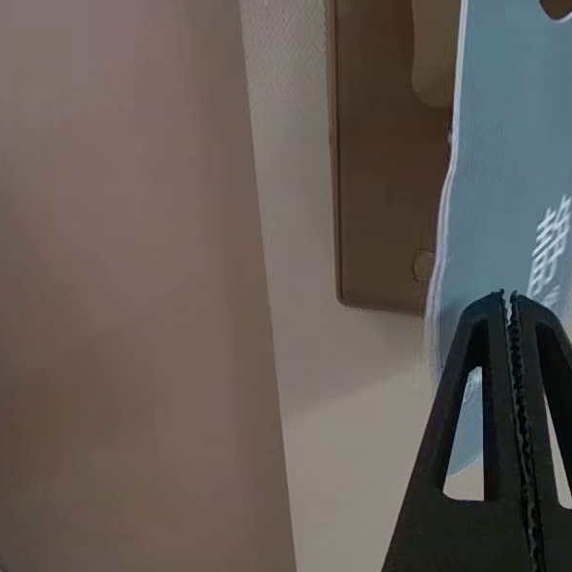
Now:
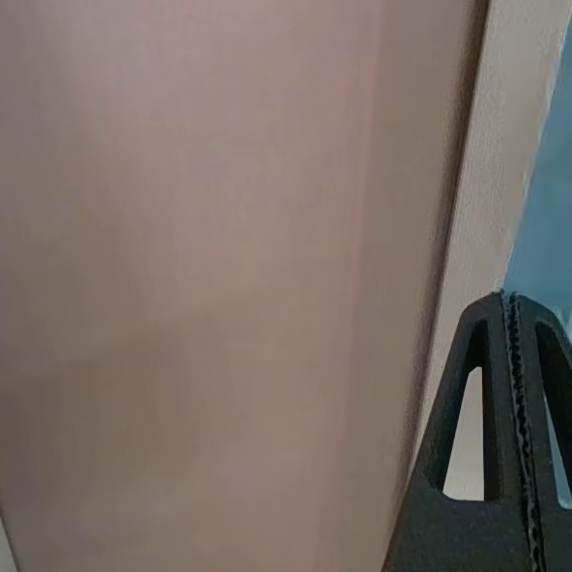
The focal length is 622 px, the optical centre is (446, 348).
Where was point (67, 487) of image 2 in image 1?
[30, 484]
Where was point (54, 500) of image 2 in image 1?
[21, 499]
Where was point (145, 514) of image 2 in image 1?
[104, 494]
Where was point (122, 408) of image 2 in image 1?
[63, 405]
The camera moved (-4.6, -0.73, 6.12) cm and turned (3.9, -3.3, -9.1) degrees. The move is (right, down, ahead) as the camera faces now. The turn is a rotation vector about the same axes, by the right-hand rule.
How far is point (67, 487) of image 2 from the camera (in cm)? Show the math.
Same point in image 1: (30, 484)
Lens distortion: small
Without the rotation = (30, 484) rotated by (-3.9, 3.3, 9.1) degrees = (56, 459)
Shift in y = 459 - 487 = -28 px
Pixels from centre = 459 - 348 = 111 px
Depth = (focal length * move down - pixels from centre * move ahead) / shift = (622 * (-0.73) - 111 * 6.12) / (-28) = (-454.06 - 679.32) / (-28) = -1133.38 / (-28) = 40.5 cm
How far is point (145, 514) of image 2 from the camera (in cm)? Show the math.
Same point in image 1: (104, 494)
Lens distortion: small
Without the rotation = (104, 494) rotated by (-3.9, 3.3, 9.1) degrees = (123, 481)
Shift in y = 481 - 514 = -33 px
Pixels from centre = 481 - 348 = 133 px
Depth = (focal length * move down - pixels from centre * move ahead) / shift = (622 * (-0.73) - 133 * 6.12) / (-33) = (-454.06 - 813.96) / (-33) = -1268.02 / (-33) = 38.4 cm
